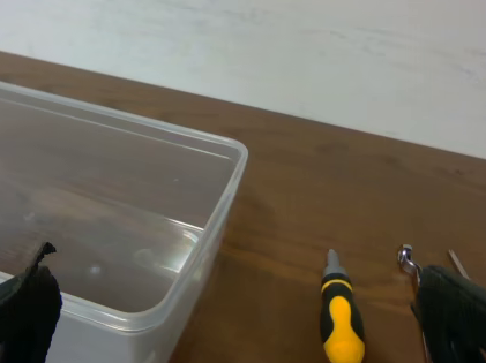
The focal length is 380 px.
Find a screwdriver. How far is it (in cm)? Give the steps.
Location: (342, 324)
Edges: (321, 310), (355, 307)
Size in the image = √((355 - 321)² + (310 - 307)²) = 34 px
Real size ≈ 2.4 cm
Depth = focal length · real size / size in the image = 380 · 2.4 / 34 = 26.8 cm
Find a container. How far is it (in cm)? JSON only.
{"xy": [21, 166], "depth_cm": 38.0}
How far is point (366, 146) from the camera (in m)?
0.558
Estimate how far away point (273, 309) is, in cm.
29.2
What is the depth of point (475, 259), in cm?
37.3
